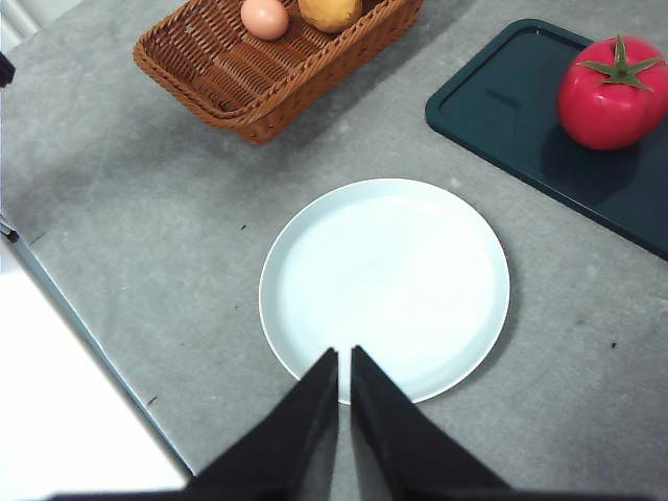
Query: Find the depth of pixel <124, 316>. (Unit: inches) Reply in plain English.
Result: The camera sees pixel <124, 316> at a depth of 15.7 inches.
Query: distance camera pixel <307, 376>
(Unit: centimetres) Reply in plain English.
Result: In this image, the depth of pixel <307, 376> is roughly 10.4 centimetres.
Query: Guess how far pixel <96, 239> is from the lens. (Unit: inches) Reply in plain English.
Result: The depth of pixel <96, 239> is 17.6 inches.
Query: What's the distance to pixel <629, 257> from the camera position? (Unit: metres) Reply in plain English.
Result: The range from the camera to pixel <629, 257> is 0.341 metres.
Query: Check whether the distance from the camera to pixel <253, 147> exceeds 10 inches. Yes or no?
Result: Yes
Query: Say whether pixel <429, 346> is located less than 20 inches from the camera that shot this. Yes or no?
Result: Yes
